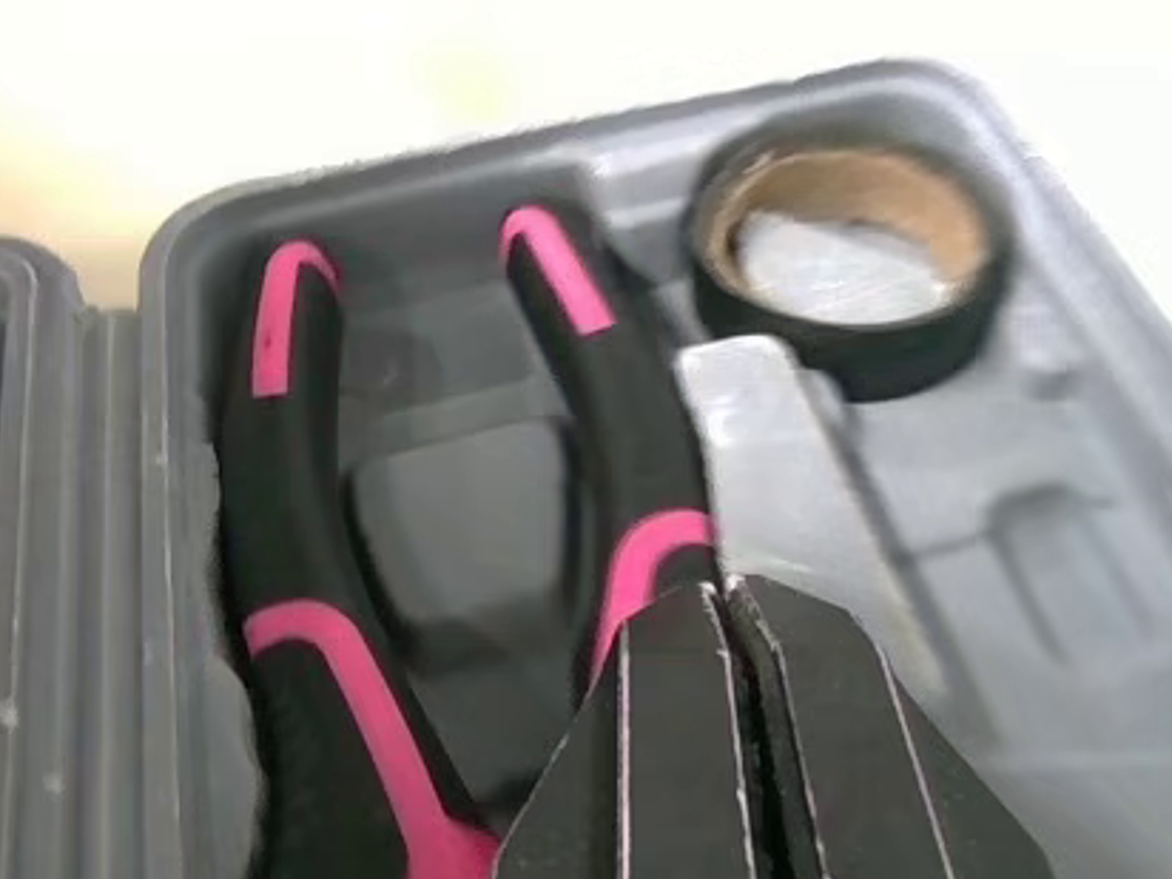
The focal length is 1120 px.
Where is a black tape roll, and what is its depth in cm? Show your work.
Pixel: (911, 194)
Edge pixels: (706, 187), (988, 322)
Span in the image = √((988 - 706)² + (322 - 187)²) = 313 px
Real span ≈ 4.1 cm
Distance from the camera = focal length · real span / span in the image = 1120 · 4.1 / 313 = 14.7 cm
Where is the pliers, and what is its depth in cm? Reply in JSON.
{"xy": [374, 849], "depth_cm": 10.2}
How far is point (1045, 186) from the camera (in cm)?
14.4
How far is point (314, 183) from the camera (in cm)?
14.7
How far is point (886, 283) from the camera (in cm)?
14.8
